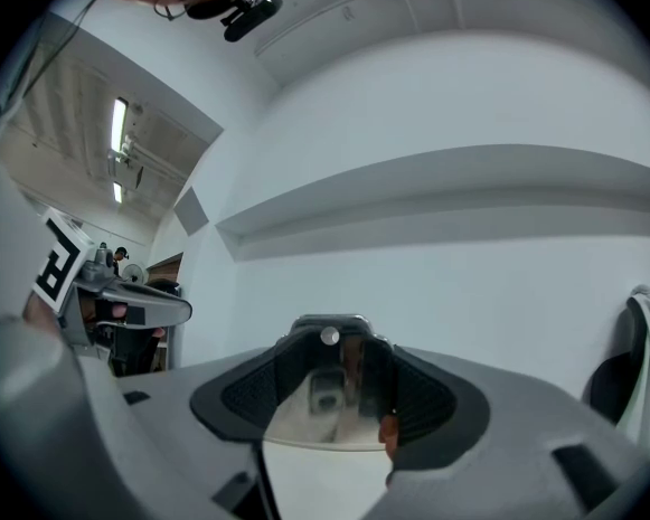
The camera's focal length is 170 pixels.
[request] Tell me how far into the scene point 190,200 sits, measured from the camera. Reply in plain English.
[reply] Its depth is about 0.740 meters.
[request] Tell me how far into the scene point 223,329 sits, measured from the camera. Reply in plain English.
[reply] Its depth is about 0.738 meters.
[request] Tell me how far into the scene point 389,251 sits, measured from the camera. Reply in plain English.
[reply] Its depth is about 0.449 meters.
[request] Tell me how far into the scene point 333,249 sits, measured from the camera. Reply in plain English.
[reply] Its depth is about 0.546 meters.
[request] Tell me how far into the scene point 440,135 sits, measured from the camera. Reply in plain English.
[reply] Its depth is about 0.285 meters.
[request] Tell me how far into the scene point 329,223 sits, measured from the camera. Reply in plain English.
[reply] Its depth is about 0.589 meters.
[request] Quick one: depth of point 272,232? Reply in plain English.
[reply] Estimated at 0.744 meters.
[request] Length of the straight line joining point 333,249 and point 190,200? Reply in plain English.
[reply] Just about 0.812 meters.
